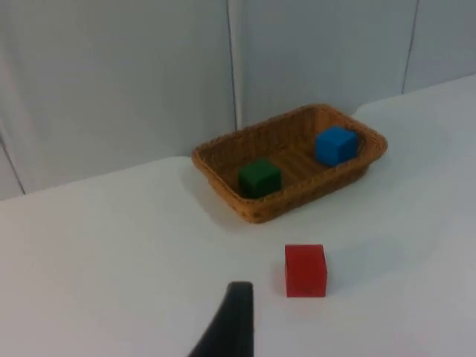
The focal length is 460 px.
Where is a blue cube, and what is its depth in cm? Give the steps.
Pixel: (338, 143)
Edges: (315, 146), (357, 146)
Size in the image = 357 - 315 = 42 px
Physical size ~ 7.0 cm
Depth = focal length * physical size / size in the image = 460 * 7.0 / 42 = 76.7 cm
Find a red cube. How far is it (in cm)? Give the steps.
Pixel: (306, 269)
Edges: (306, 245), (306, 297)
Size in the image = 297 - 245 = 52 px
Physical size ~ 6.5 cm
Depth = focal length * physical size / size in the image = 460 * 6.5 / 52 = 57.5 cm
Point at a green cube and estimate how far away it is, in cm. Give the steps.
Pixel: (258, 178)
Edges: (239, 185), (280, 170)
Size in the image = sqrt((280 - 239)**2 + (185 - 170)**2) = 44 px
Physical size ~ 6.8 cm
Depth = focal length * physical size / size in the image = 460 * 6.8 / 44 = 71.1 cm
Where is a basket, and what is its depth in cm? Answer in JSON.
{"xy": [283, 139], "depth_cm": 84.2}
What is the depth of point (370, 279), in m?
0.61
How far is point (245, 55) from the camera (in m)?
0.81
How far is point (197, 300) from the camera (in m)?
0.59
